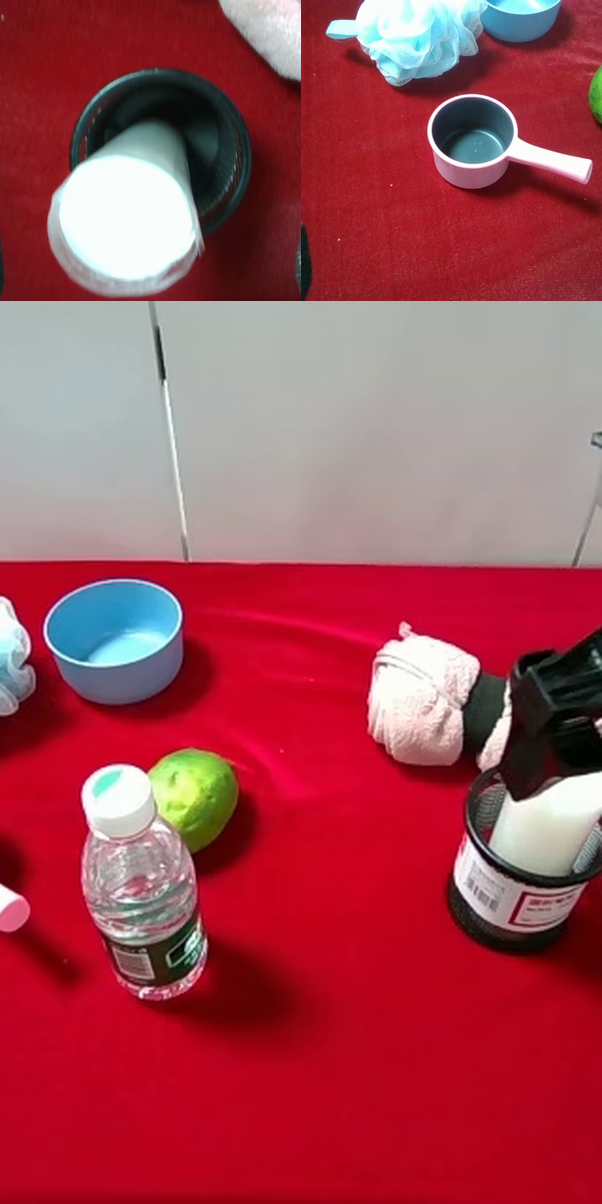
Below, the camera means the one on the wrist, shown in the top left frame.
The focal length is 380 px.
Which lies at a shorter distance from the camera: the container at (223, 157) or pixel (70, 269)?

For the container at (223, 157) versus pixel (70, 269), closer to the camera is pixel (70, 269).

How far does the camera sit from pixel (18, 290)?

Pixel (18, 290) appears at a camera distance of 0.304 m.

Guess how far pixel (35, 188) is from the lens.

In camera coordinates, pixel (35, 188) has a depth of 0.291 m.

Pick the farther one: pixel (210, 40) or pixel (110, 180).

Comparing pixel (110, 180) and pixel (210, 40), the more distant object is pixel (210, 40).

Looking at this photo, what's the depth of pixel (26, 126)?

In this image, the depth of pixel (26, 126) is roughly 0.284 m.

